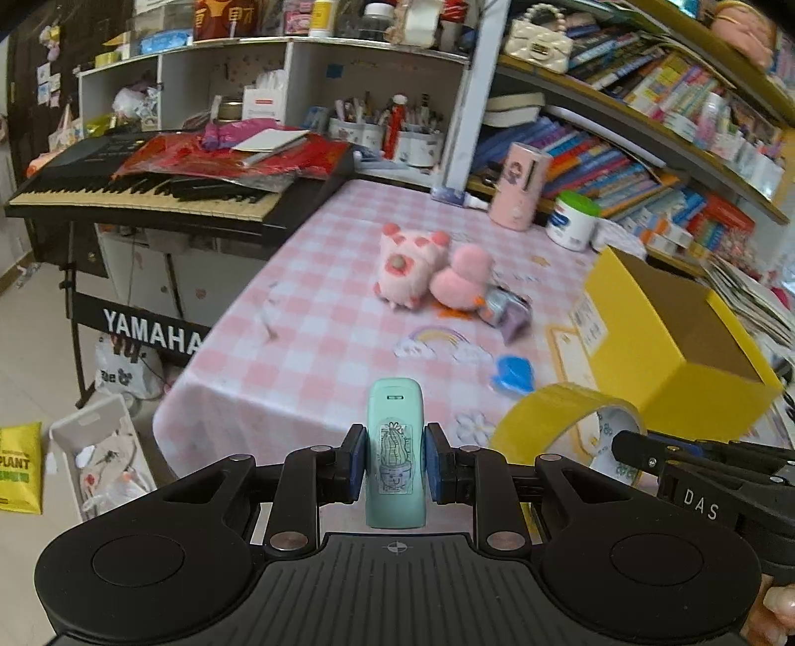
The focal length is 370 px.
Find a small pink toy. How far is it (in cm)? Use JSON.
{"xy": [459, 285], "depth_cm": 40.0}
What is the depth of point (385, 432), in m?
0.136
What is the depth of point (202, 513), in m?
0.063
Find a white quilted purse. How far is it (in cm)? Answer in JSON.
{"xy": [534, 43], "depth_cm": 50.3}
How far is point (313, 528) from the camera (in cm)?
6.4
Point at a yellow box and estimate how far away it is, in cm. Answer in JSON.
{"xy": [666, 346], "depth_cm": 28.0}
